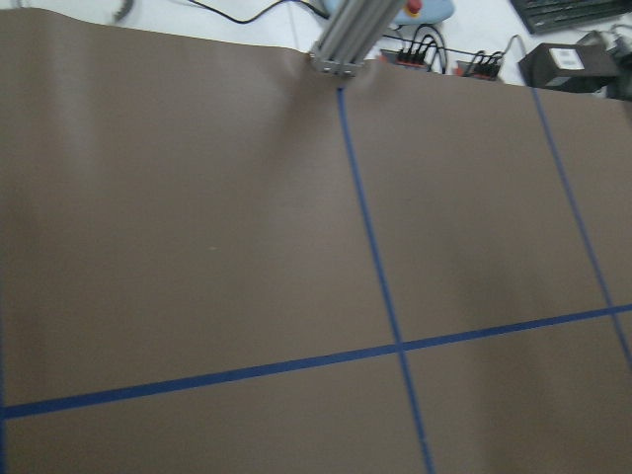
Seen from the camera, of the spot at x=253, y=333 and the spot at x=621, y=162 the further one is the spot at x=621, y=162.
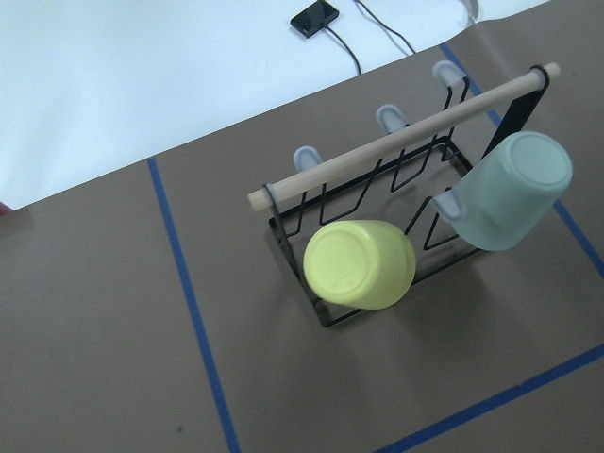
Seen from the camera, of the spot at x=89, y=375 and the spot at x=506, y=14 the further one is the spot at x=506, y=14.
